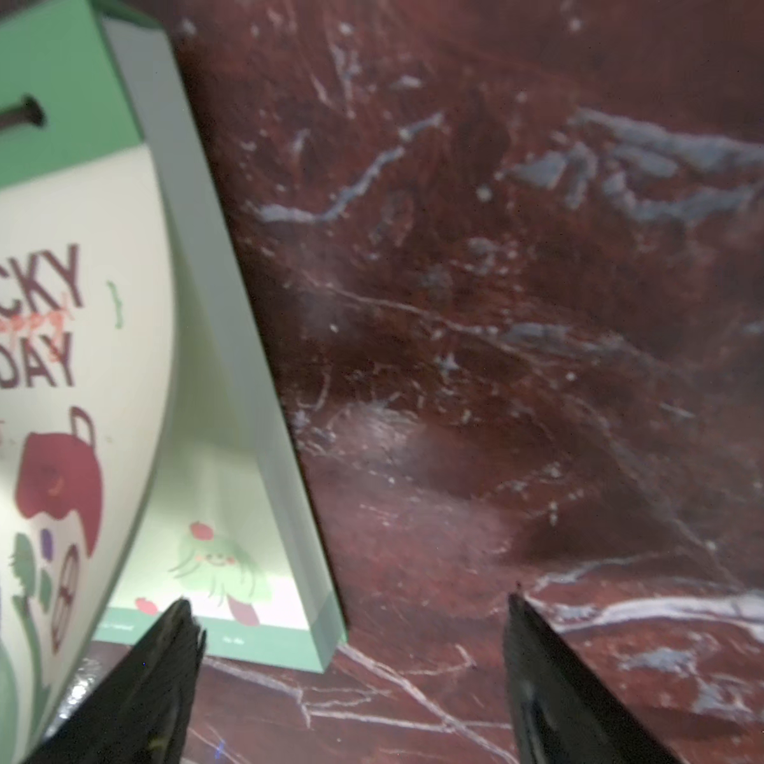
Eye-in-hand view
Give the two-axis move, ignoring depth, that centers the gripper on the green binding strip at x=44, y=54. I need it in cm. Answer in JSON. Use signs: + is right and down. Answer: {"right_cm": -4.8, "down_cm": -10.0}
how far forward along the tool axis is the green binding strip at x=44, y=54 relative to the finger tips
I need it in cm. Answer in JSON. Answer: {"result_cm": 1.8}
